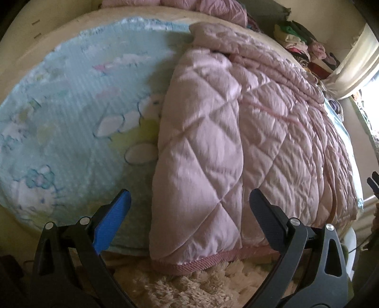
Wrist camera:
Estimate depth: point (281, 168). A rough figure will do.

5 inches

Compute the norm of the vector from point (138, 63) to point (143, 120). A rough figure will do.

6 inches

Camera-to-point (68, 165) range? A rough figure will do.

4 inches

